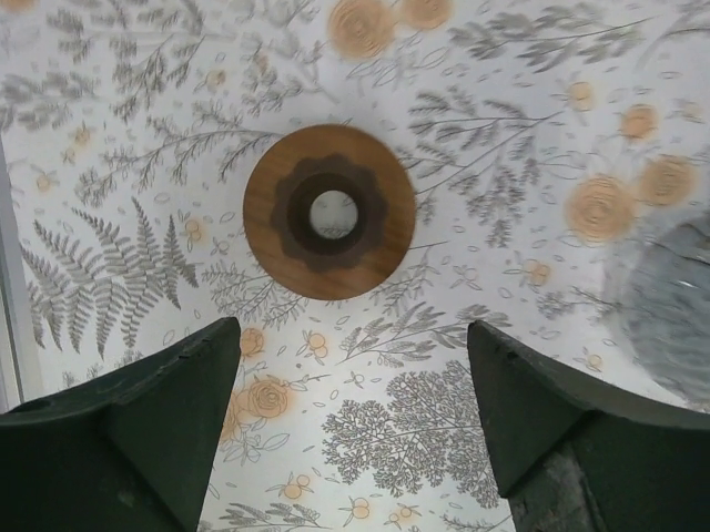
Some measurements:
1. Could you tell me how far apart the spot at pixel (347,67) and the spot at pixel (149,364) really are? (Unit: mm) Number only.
224
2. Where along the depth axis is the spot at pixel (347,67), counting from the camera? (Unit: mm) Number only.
263
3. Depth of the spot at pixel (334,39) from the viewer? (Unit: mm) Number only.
262
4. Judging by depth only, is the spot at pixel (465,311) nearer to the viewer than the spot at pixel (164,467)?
Nope.
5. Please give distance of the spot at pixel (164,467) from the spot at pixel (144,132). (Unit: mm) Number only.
247
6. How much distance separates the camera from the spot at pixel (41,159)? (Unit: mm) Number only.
284
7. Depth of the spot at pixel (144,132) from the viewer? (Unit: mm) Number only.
277
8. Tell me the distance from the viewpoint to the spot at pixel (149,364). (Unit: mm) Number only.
98
